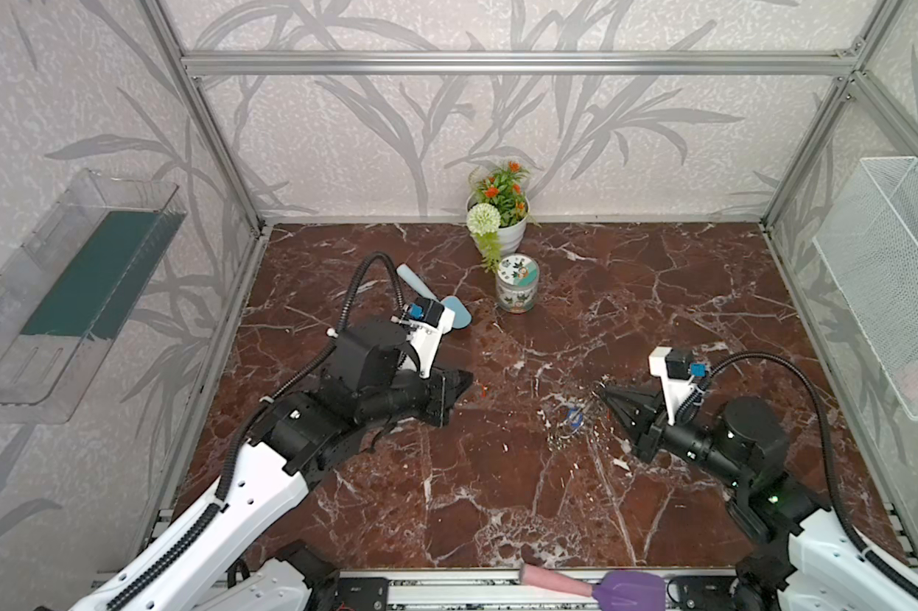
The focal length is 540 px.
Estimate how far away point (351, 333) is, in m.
0.547
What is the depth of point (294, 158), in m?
1.155
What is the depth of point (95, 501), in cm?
78.3
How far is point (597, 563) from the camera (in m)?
0.790
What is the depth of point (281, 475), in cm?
48.0
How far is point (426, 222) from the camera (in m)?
1.263
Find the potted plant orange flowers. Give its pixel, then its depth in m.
(498, 207), 1.065 m
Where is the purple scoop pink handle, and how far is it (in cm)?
(636, 600), 75.3 cm
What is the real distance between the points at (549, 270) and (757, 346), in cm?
42.9
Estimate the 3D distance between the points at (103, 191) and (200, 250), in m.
0.299
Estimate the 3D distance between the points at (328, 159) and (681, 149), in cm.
75.0
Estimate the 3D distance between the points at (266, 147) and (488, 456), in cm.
76.3
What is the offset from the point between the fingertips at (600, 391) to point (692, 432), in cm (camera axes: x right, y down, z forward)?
9.9, 3.2, -8.1
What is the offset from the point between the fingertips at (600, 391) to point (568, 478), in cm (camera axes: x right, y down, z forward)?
-3.0, 16.4, 10.9
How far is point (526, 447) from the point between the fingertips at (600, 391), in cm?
21.2
